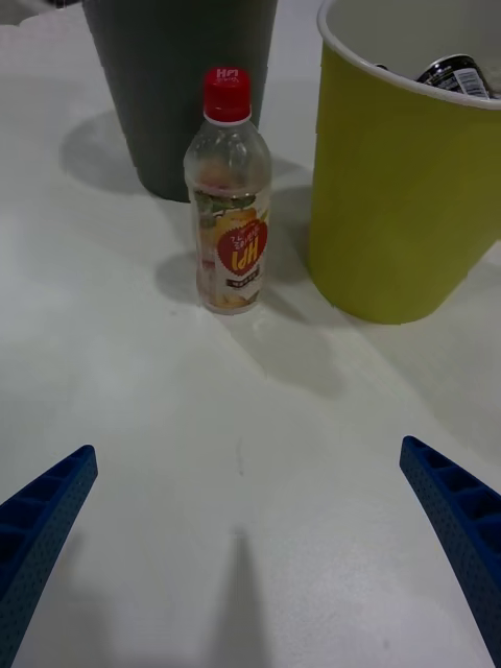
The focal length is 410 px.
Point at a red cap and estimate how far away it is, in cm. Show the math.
Pixel: (223, 94)
Edges: (205, 95), (249, 95)
Size in pixels = 249 - 205 = 44 px
Real size ≈ 2.9 cm
Depth = focal length × real size / size in pixels = 410 × 2.9 / 44 = 27.0 cm
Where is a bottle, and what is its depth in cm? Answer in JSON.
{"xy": [229, 172], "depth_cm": 28.9}
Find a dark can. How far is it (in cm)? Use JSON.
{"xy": [464, 75], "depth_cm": 28.3}
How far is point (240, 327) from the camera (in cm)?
39.9
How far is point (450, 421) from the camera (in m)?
0.352
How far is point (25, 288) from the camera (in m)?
0.414
